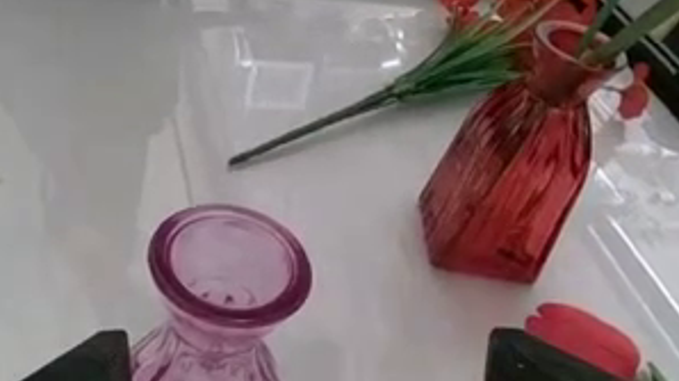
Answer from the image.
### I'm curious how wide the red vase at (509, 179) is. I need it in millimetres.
I'd put it at 56 mm.

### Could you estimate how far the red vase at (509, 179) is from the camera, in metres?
I'd estimate 0.312 m.

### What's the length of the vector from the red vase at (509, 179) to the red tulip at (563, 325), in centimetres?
The distance is about 6.7 cm.

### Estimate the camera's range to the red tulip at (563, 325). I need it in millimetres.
The camera is 316 mm from the red tulip at (563, 325).

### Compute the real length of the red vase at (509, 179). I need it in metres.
It's 0.116 m long.

